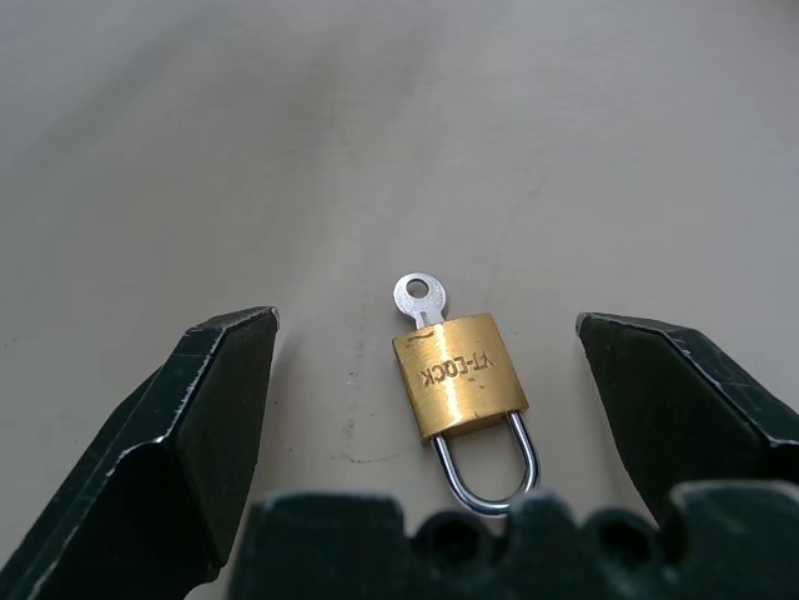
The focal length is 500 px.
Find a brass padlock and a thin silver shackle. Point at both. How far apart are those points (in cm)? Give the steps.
Brass padlock: at (462, 381), depth ≈ 9.9 cm
Thin silver shackle: at (426, 306), depth ≈ 11.4 cm
Offset in the image plane ≈ 1.6 cm
Depth offset = 11.4 - 9.9 = 1.5 cm
Total distance = √(offset in the image plane² + depth offset²) = √(1.6² + 1.5²) = 2.2 cm
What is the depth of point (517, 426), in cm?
9.8
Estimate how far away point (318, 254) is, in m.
0.12
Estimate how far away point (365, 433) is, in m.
0.10
